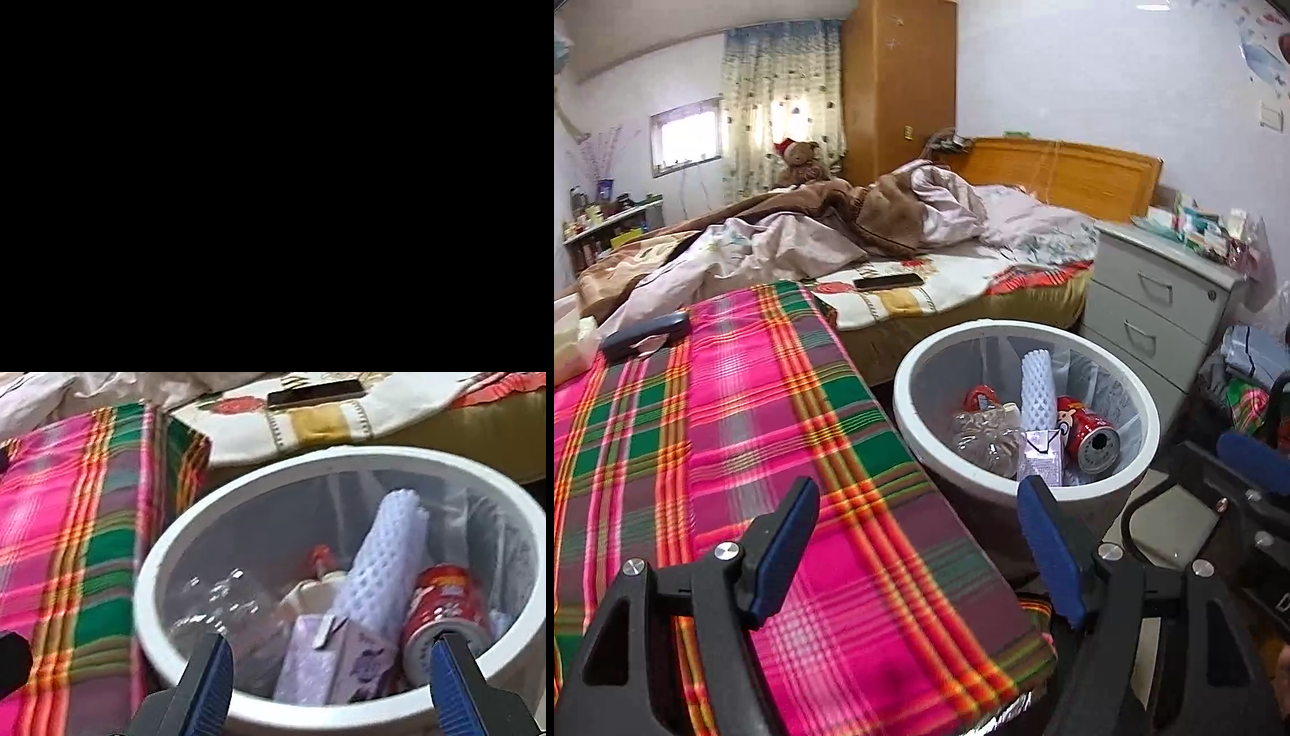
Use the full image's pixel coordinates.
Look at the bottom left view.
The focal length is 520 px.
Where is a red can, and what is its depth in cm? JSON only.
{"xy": [447, 607], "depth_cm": 26.5}
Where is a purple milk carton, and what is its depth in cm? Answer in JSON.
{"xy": [339, 665], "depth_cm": 24.8}
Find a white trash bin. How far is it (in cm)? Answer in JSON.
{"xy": [170, 569], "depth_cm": 30.8}
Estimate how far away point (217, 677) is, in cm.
10.6
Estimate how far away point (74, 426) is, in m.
0.55
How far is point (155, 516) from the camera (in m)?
0.40
